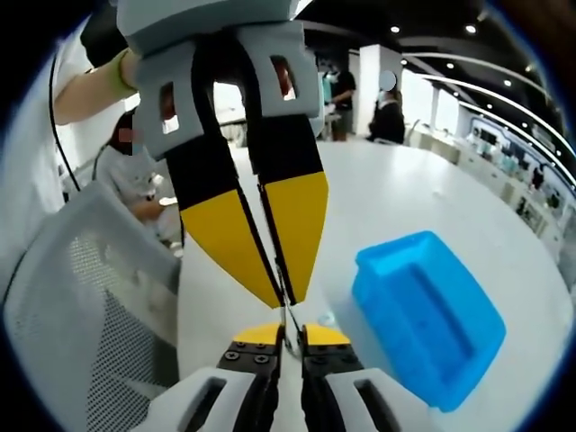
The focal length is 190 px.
### Figure out the depth difference between pixel <357, 198> and the closer container at <396, 270>
Options: 29.2 centimeters | 7.2 centimeters | 58.7 centimeters | 14.5 centimeters
14.5 centimeters

### depth from camera for pixel <257, 267>
Options: 6.5 centimeters | 14.5 centimeters | 4.4 centimeters | 9.7 centimeters
6.5 centimeters

### I'm wondering how far the container at <396, 270> is from pixel <435, 138>.
Options: 170.2 centimeters | 322.5 centimeters | 89.8 centimeters | 611.4 centimeters
322.5 centimeters

### At what distance from the camera does pixel <286, 249> appear?
Options: 0.8 centimeters | 1.6 centimeters | 3.2 centimeters | 6.6 centimeters
6.6 centimeters

### What's the camera depth reading for pixel <229, 306>?
Options: 10.0 centimeters | 18.1 centimeters | 5.5 centimeters
18.1 centimeters

